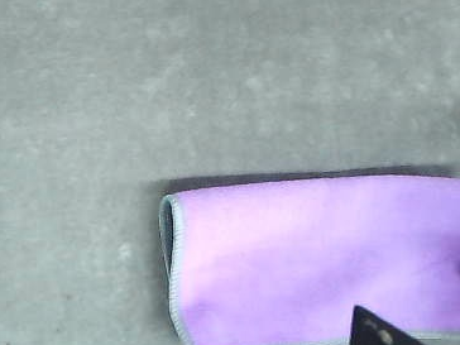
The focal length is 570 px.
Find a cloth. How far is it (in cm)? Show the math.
Location: (271, 262)
Edge pixels: (326, 179), (345, 342)
Apparent span = sqrt((345 - 326)^2 + (342 - 179)^2) = 164 px
Real span ≈ 11.4 cm
Distance from the camera = focal length * real span / apparent span = 570 * 11.4 / 164 = 39.6 cm
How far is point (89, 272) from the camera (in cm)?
34.8
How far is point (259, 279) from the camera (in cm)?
36.9
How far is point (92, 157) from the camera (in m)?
0.353
